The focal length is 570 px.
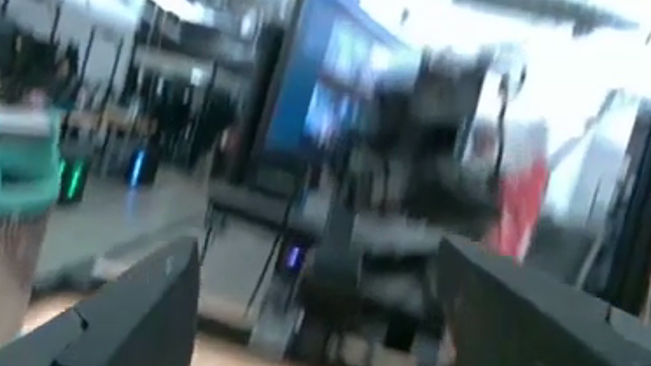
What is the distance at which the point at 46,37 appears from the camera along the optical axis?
16.531 feet

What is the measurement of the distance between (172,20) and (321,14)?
4455 millimetres

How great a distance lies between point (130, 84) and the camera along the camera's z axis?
17.530 feet

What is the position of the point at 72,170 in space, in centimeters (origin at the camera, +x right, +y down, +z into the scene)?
(-239.9, -11.4, 514.0)

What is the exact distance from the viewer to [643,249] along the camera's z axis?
0.748m

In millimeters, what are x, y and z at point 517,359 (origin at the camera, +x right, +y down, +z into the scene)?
(27, 25, 84)

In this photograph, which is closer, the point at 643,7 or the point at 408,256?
the point at 408,256

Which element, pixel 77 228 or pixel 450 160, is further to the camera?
pixel 77 228

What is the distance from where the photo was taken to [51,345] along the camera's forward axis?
0.062 m

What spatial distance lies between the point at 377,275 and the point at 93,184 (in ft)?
16.021

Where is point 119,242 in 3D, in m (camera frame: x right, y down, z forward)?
(-1.547, 0.446, 4.132)

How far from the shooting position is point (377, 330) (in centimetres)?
109.2

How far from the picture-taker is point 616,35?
446.3 cm

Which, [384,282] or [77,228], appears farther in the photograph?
[77,228]

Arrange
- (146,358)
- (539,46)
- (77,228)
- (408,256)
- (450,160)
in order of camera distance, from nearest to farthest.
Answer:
(146,358) < (450,160) < (408,256) < (77,228) < (539,46)

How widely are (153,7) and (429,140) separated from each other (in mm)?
5234

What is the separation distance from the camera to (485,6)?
4469mm

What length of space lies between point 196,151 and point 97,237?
1.724m

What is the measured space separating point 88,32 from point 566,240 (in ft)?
15.588

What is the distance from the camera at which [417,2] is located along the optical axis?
4481mm

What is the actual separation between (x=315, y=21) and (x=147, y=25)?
14.817 feet

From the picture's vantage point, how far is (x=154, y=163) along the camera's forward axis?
560.1cm

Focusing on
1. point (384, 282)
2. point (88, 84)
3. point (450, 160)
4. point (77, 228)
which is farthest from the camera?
point (88, 84)
